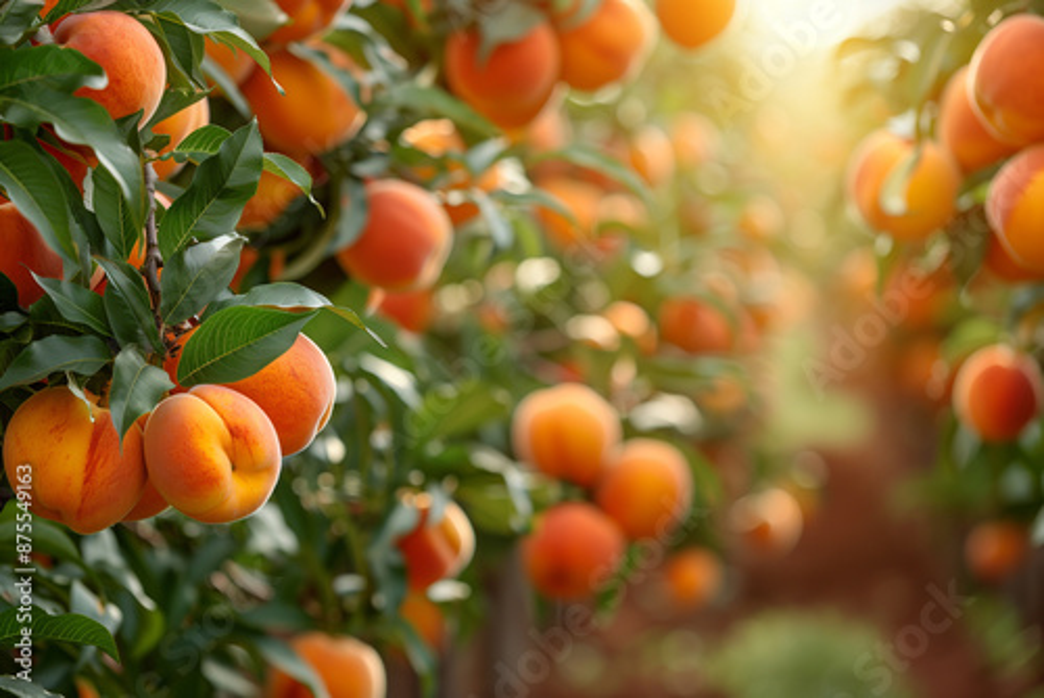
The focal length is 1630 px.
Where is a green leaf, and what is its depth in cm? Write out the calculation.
Location: (239, 343)
Edges: (178, 368), (316, 312)
Size in the image = sqrt((316 - 178)^2 + (368 - 312)^2) = 149 px
Actual size: about 7.8 cm
Distance = focal length * actual size / size in the image = 1630 * 7.8 / 149 = 85.3 cm
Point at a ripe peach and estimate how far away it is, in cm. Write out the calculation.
Location: (211, 454)
Edges: (159, 404), (264, 502)
Size in the image = sqrt((264 - 159)^2 + (502 - 404)^2) = 144 px
Actual size: about 7.3 cm
Distance = focal length * actual size / size in the image = 1630 * 7.3 / 144 = 82.6 cm
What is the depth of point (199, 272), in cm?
87.7
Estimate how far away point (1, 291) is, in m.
0.870
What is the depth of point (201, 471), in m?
0.822
